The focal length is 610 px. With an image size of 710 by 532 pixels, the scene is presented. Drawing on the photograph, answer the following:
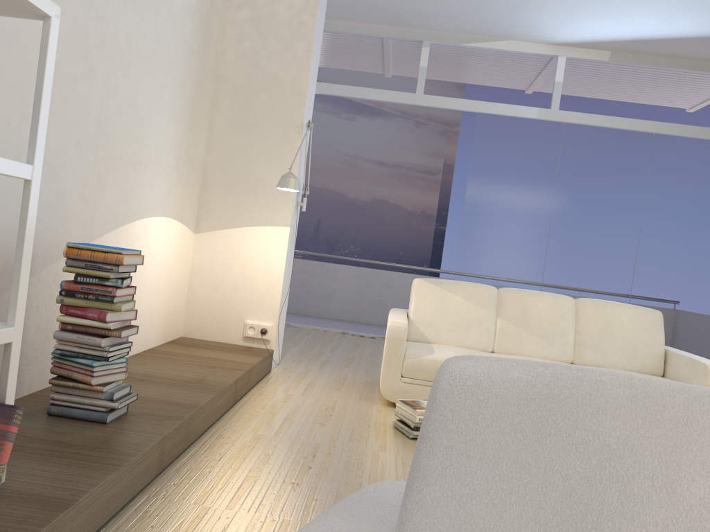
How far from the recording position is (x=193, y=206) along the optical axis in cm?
452

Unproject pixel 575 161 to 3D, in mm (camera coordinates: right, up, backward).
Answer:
(2508, 1193, -6984)

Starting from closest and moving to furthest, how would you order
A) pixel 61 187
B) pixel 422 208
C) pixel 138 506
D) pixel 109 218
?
pixel 138 506 → pixel 61 187 → pixel 109 218 → pixel 422 208

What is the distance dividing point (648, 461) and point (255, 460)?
223 centimetres

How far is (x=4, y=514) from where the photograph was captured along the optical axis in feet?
5.32

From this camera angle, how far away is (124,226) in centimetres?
341

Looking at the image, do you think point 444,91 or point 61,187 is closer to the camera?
point 61,187

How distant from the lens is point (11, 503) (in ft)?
5.53

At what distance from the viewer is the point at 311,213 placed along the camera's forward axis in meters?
12.1

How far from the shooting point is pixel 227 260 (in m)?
4.61

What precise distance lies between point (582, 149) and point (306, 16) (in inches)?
151

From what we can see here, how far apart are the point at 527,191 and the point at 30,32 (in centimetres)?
566

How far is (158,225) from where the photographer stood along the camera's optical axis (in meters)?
3.90

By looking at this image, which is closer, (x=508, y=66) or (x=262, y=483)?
(x=262, y=483)

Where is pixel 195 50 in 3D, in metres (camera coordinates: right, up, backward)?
(-1.07, 1.45, -4.14)

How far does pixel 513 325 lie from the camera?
4493 millimetres

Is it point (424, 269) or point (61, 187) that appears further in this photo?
point (424, 269)

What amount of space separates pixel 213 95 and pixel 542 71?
4646 millimetres

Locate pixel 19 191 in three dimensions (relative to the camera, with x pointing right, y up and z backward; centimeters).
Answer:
(-133, 30, -244)

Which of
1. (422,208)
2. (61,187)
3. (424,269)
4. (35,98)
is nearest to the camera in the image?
(35,98)

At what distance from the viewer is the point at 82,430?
233 cm

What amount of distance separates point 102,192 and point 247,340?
72.0 inches

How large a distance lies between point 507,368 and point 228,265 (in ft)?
12.9
